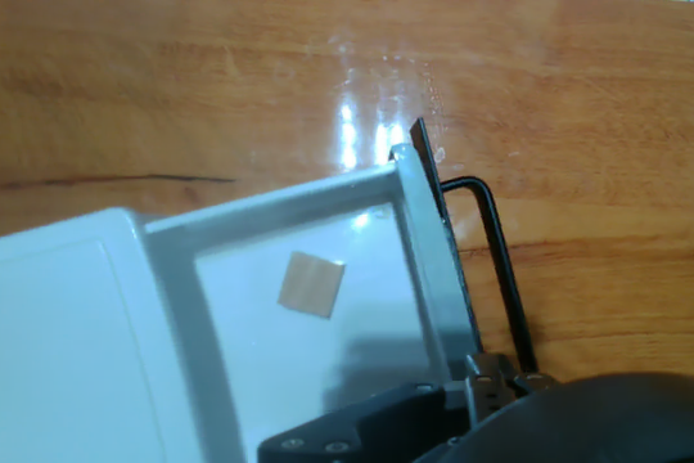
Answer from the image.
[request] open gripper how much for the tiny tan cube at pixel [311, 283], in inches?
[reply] I'd estimate 1.2 inches.
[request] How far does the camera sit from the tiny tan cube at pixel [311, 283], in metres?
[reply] Its depth is about 0.321 metres.
